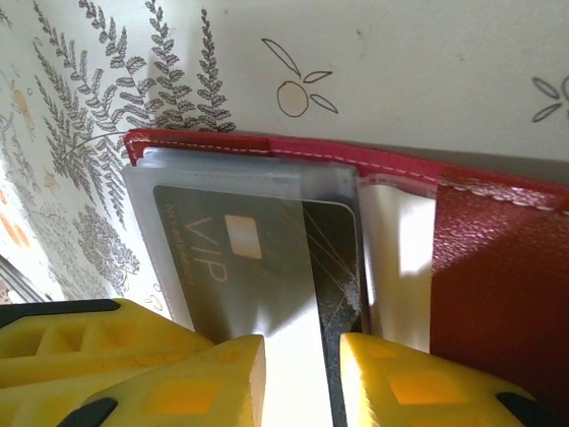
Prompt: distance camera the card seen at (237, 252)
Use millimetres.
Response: The camera is 96 mm from the card seen at (237, 252).

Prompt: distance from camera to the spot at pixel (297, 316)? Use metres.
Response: About 0.095 m from the camera.

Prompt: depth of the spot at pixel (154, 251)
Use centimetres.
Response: Its depth is about 11.3 cm.

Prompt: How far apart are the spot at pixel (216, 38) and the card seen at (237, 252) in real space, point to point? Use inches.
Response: I get 2.0 in.

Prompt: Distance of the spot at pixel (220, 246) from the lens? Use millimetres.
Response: Around 98 mm.

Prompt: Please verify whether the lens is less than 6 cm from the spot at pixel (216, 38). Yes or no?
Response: no

